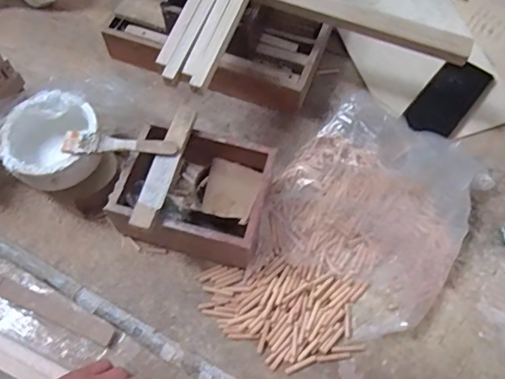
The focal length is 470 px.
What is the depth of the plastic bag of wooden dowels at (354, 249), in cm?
60.8
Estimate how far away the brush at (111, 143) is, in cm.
58.2
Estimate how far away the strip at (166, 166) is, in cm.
57.4
